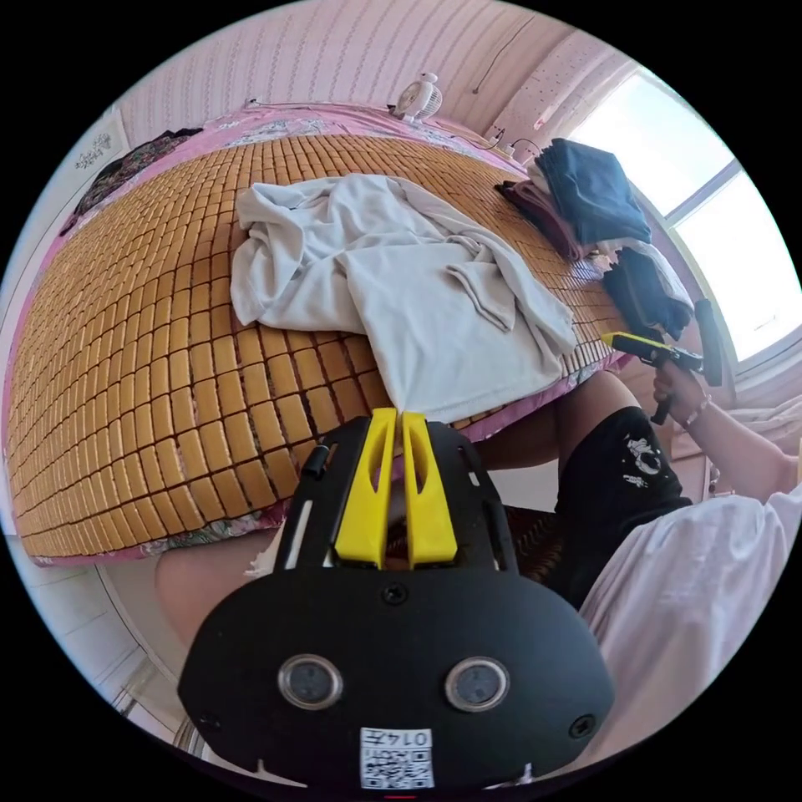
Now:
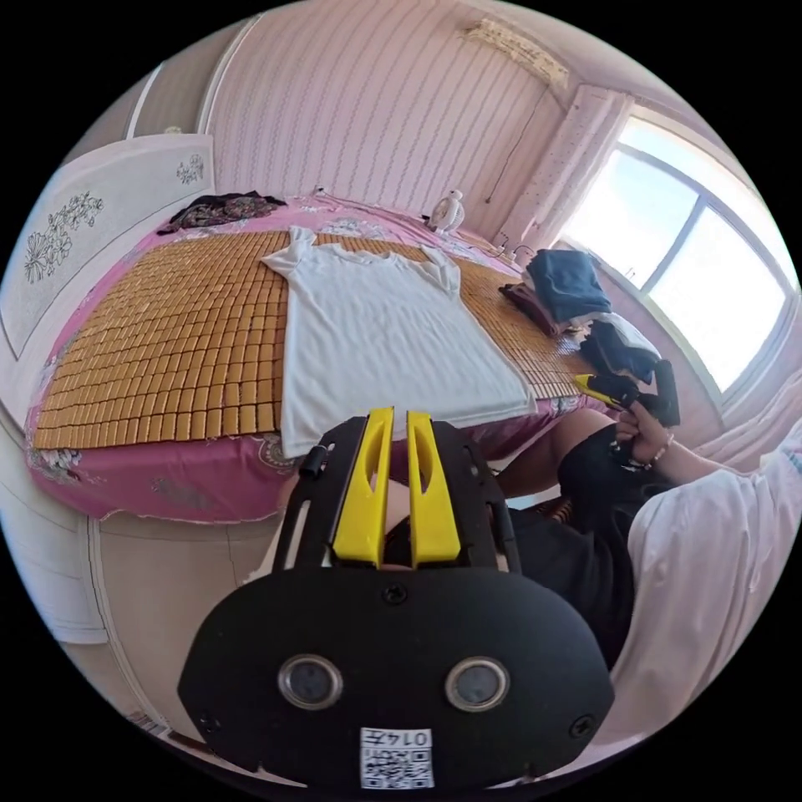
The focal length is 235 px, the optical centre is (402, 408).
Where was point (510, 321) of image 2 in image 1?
[512, 235]
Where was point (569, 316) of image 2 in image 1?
[598, 237]
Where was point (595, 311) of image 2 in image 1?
[630, 236]
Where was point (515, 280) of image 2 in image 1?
[517, 177]
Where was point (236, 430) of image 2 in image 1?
[112, 546]
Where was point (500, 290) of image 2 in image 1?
[497, 189]
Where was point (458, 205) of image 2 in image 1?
[432, 89]
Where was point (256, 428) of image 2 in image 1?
[124, 542]
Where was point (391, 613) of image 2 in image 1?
on the gripper
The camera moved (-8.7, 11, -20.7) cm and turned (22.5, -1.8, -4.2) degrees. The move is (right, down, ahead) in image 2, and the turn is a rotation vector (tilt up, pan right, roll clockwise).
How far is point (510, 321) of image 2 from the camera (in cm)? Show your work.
In image 1: (512, 235)
Lens distortion: too large to triangulate
Depth by eye ≈ 65.9 cm
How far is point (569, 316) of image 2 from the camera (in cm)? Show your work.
In image 1: (598, 237)
Lens distortion: too large to triangulate
Depth by eye ≈ 64.2 cm
